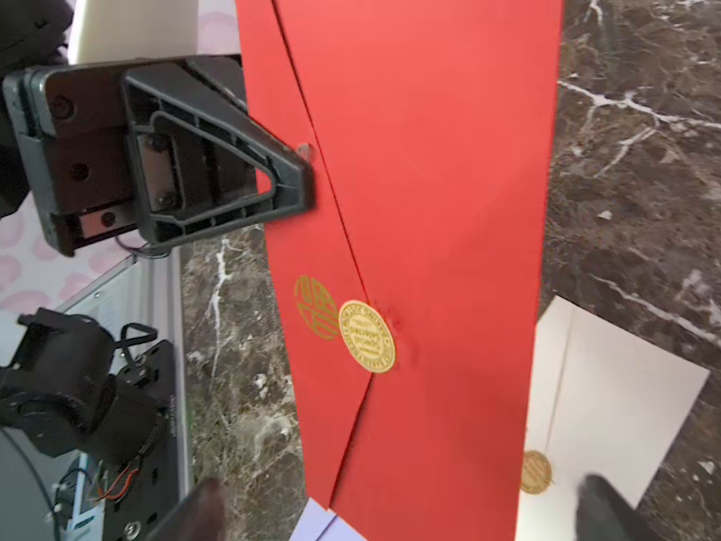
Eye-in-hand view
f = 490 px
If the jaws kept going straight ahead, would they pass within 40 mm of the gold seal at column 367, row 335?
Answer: yep
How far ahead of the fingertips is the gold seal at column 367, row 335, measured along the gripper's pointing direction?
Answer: 69 mm
